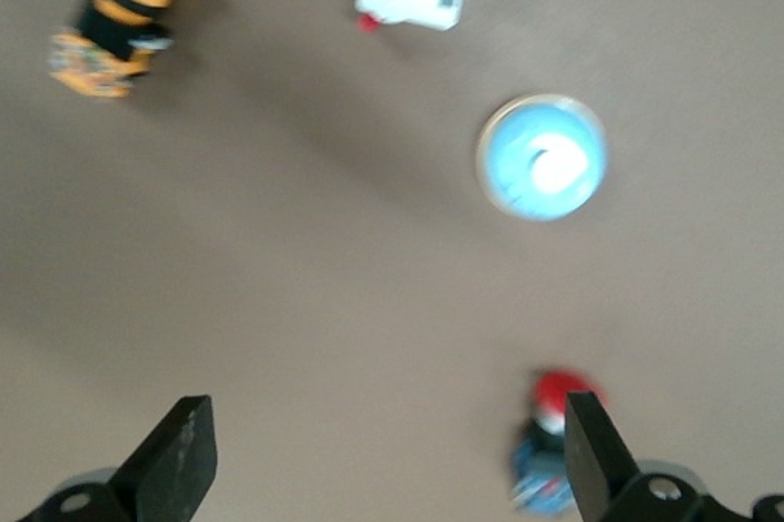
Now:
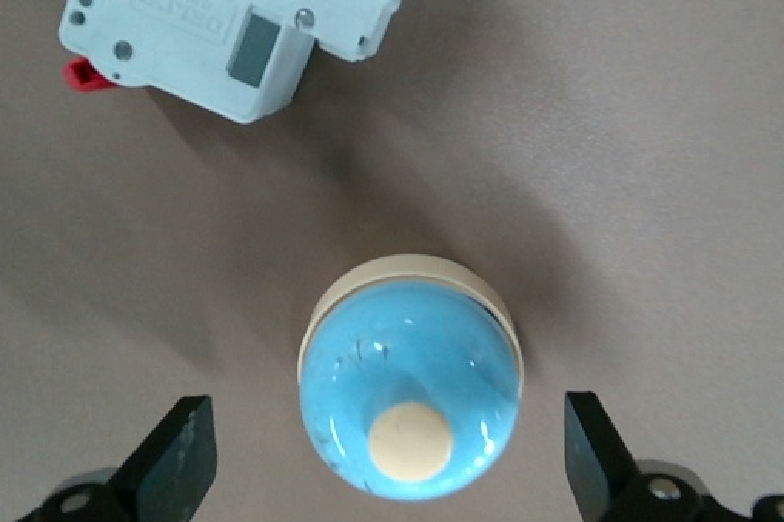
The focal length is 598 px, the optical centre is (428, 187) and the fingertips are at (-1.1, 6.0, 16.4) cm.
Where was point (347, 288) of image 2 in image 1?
[503, 113]
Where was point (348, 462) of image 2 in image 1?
[521, 193]
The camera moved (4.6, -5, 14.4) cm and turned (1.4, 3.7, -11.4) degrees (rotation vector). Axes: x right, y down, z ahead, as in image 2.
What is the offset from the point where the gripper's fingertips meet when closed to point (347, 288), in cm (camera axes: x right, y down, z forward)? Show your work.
In image 1: (503, 113)
Lens distortion: small
Corrected for the turn = (503, 113) rotated by (-1.4, -3.7, 11.4) degrees = (476, 140)
Disparity in y = 140 - 288 = -148 px
Pixels from centre = 140 - 187 = -47 px
Depth = (focal length * move down - pixels from centre * move ahead) / disparity = (598 * (-5) - (-47) * 14.4) / (-148) = (-2990 - (-676.8)) / (-148) = -2313.2 / (-148) = 15.6 cm
Right of the camera = (x - centre x) * depth / focal length = (347 - 428) * 15.6 / 598 = -2.1 cm
Down from the camera = (y - centre y) * depth / focal length = (288 - 187) * 15.6 / 598 = 2.6 cm
Offset = (right, down, depth) - fingertips = (-2.1, 2.6, 15.6) - (-1.1, 6.0, 16.4) = (-1.0, -3.4, -0.8) cm
Between the fingers? no
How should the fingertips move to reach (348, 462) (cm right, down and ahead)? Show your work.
In image 1: (521, 193)
Lens distortion: small
Corrected for the turn = (521, 193) rotated by (-1.4, -3.7, 11.4) degrees = (478, 222)
Disparity in y = 222 - 462 = -240 px
Pixels from centre = 222 - 187 = 35 px
Depth = (focal length * move down - pixels from centre * move ahead) / disparity = (598 * (-5) - 35 * 14.4) / (-240) = (-2990 - 504) / (-240) = -3494 / (-240) = 14.6 cm
Right of the camera = (x - centre x) * depth / focal length = (348 - 428) * 14.6 / 598 = -2.0 cm
Down from the camera = (y - centre y) * depth / focal length = (462 - 187) * 14.6 / 598 = 6.7 cm
Offset = (right, down, depth) - fingertips = (-2.0, 6.7, 14.6) - (-1.1, 6.0, 16.4) = (-0.9, 0.7, -1.8) cm
Between the fingers? yes
